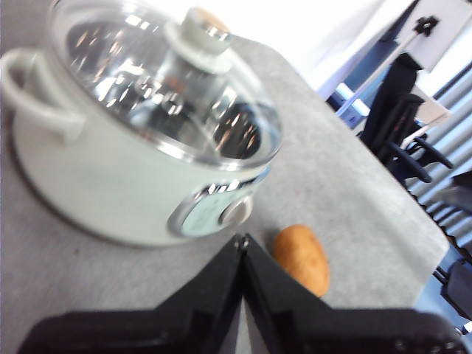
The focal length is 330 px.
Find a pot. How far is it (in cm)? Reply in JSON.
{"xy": [111, 185], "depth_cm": 26.8}
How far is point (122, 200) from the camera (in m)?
0.28
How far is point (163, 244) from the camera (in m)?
0.33
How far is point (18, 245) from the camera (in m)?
0.28
